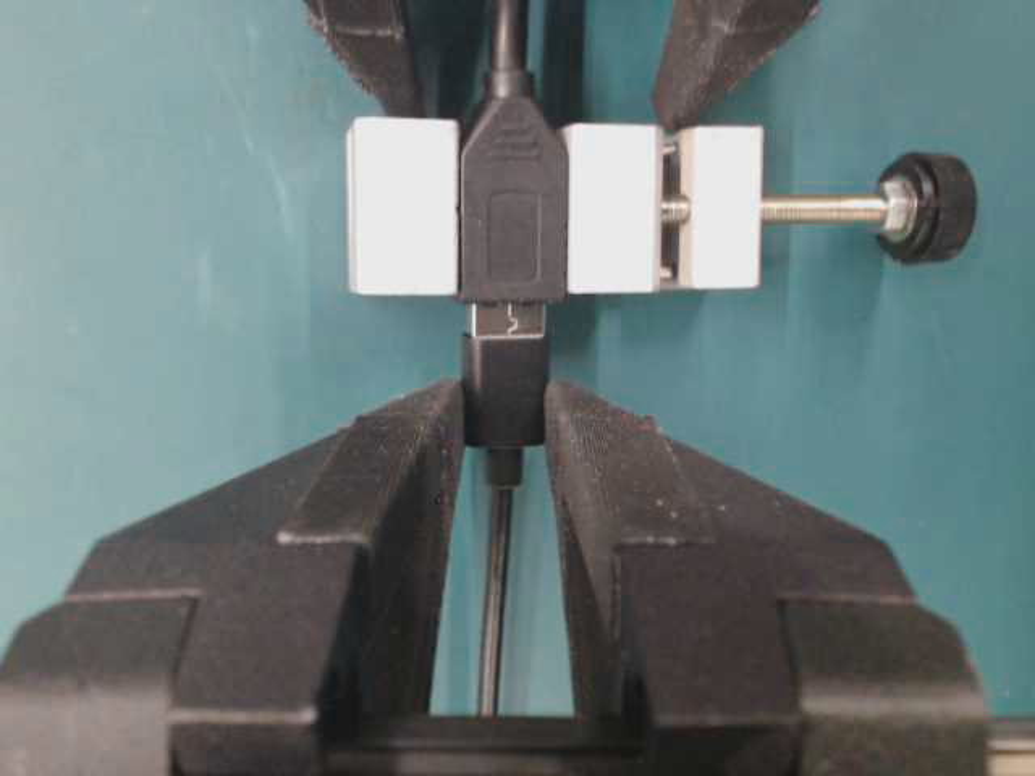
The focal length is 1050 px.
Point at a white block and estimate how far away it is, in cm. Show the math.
Position in the image: (405, 160)
Edge pixels: (402, 118), (402, 295)
Span in pixels = 295 - 118 = 177 px
Actual span ≈ 2.7 cm
Distance = focal length · actual span / span in pixels = 1050 · 2.7 / 177 = 16.0 cm
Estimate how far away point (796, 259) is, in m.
0.188
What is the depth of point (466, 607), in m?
0.183
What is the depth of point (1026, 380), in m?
0.200
